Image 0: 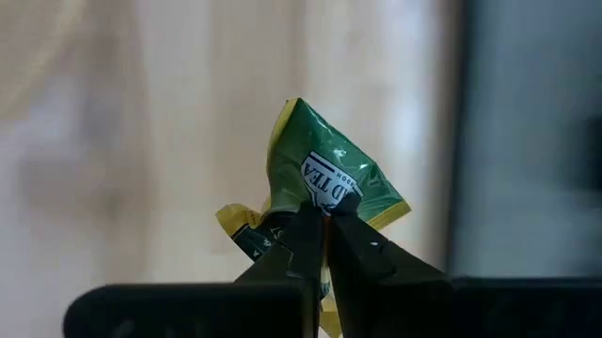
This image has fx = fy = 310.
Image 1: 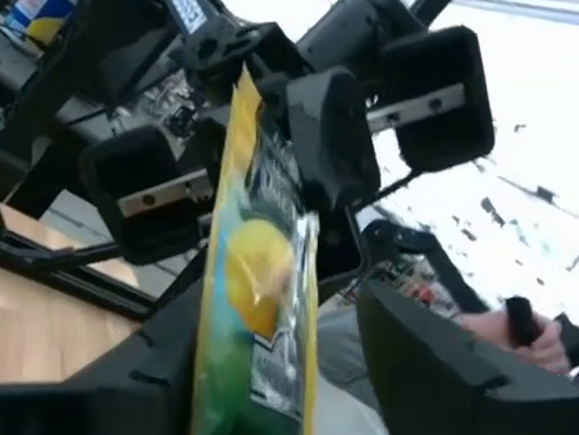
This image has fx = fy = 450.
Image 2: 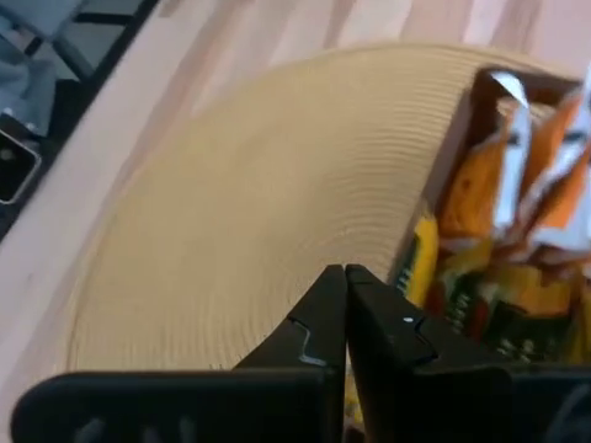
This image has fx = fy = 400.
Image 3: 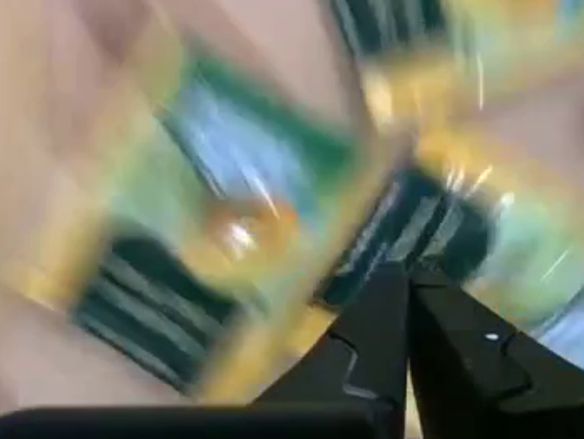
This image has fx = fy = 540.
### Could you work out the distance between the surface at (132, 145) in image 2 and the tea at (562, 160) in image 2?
0.276m

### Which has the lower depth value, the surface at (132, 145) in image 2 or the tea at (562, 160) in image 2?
the tea at (562, 160) in image 2

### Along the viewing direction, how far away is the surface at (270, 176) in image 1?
0.107m

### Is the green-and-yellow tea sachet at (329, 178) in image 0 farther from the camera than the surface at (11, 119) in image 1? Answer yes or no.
no

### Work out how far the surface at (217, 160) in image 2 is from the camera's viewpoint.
0.275m

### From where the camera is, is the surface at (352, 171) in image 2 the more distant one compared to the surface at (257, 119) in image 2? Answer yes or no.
no

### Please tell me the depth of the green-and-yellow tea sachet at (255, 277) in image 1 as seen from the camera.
0.090m

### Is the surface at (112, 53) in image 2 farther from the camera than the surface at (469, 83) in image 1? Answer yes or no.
yes

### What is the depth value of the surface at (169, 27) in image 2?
0.357m

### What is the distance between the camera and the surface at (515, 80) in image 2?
0.155m

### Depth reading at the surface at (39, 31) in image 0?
0.135m

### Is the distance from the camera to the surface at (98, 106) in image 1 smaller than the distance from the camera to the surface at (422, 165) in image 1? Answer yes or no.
no

